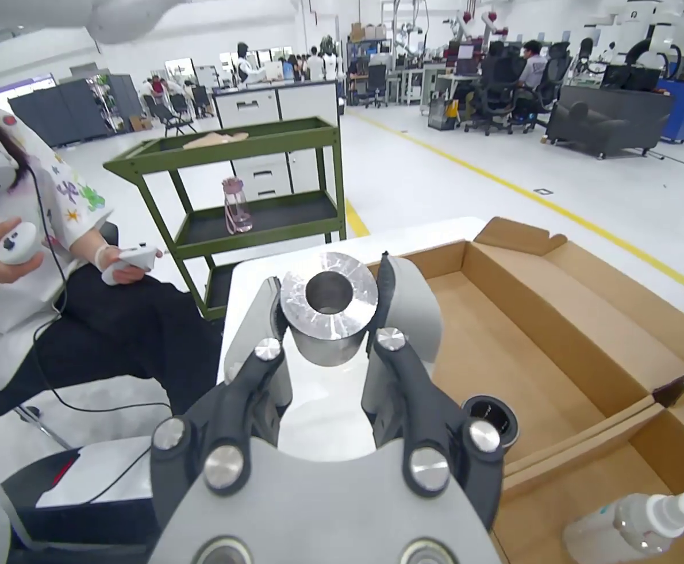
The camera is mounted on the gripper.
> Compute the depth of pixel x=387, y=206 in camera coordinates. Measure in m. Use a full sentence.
The scene depth at pixel x=387, y=206 is 2.21 m.
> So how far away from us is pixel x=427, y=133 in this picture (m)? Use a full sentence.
In this image, the depth of pixel x=427, y=133 is roughly 3.96 m.
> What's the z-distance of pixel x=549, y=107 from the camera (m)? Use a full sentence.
From the viewpoint of this photo, pixel x=549, y=107 is 3.50 m away.
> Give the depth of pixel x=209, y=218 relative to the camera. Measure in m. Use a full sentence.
Pixel x=209, y=218 is at a depth of 1.29 m.
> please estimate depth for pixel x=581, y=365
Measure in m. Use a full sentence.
Pixel x=581, y=365 appears at a camera distance of 0.32 m.
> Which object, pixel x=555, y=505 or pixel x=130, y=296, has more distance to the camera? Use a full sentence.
Ranking pixel x=555, y=505 and pixel x=130, y=296 by depth, the farther comes out as pixel x=130, y=296.
